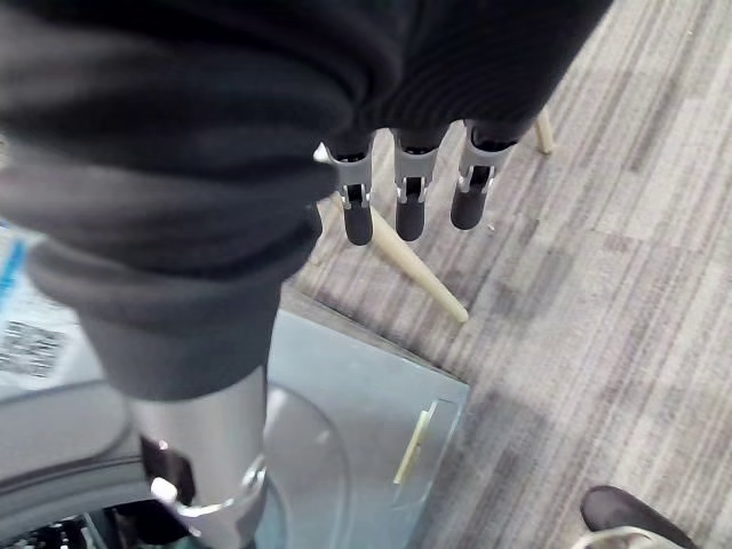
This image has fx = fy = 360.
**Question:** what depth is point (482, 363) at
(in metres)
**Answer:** 0.524

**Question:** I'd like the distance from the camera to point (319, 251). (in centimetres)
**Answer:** 79.2

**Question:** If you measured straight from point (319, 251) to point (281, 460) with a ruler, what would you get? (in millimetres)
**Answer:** 568

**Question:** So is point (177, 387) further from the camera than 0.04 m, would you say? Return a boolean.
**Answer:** true

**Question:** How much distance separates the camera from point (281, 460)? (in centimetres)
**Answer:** 26.6

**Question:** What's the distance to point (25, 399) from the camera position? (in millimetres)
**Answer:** 147

